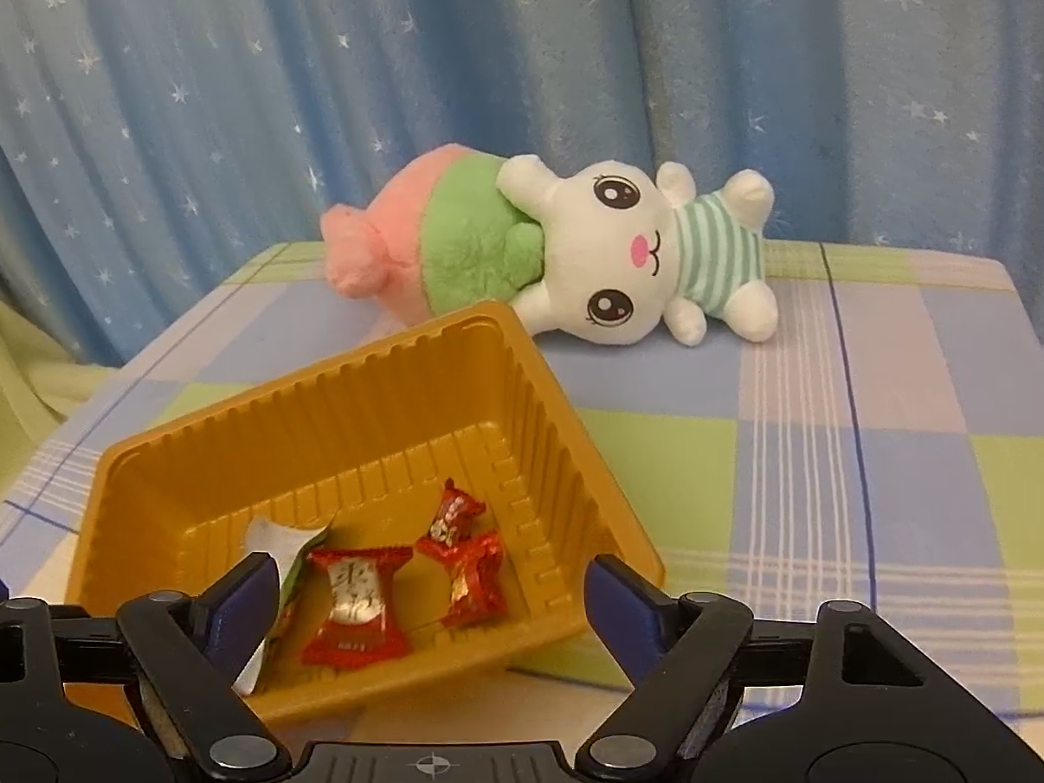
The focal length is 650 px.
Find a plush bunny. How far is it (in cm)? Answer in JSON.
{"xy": [599, 254], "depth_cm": 39.0}
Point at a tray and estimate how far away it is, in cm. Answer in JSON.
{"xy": [358, 438], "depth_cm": 38.9}
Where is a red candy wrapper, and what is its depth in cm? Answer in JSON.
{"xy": [474, 562], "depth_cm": 29.8}
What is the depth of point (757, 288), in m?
0.384
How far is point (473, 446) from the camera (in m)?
0.383
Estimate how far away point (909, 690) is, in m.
0.057
